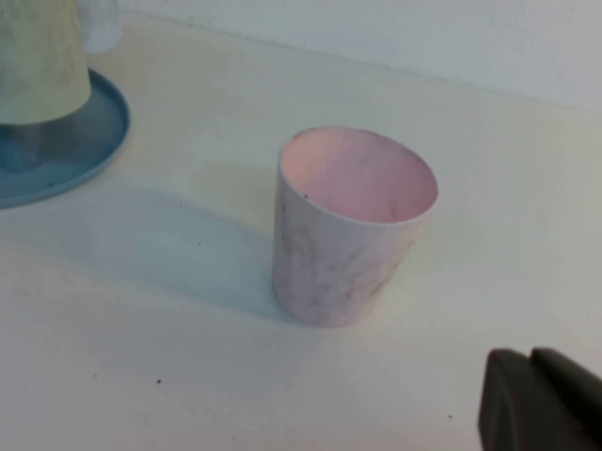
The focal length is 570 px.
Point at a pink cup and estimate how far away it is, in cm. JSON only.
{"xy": [329, 258], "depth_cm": 23.9}
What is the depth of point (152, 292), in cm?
28.0
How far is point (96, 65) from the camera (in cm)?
40.2
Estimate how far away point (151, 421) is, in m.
0.237
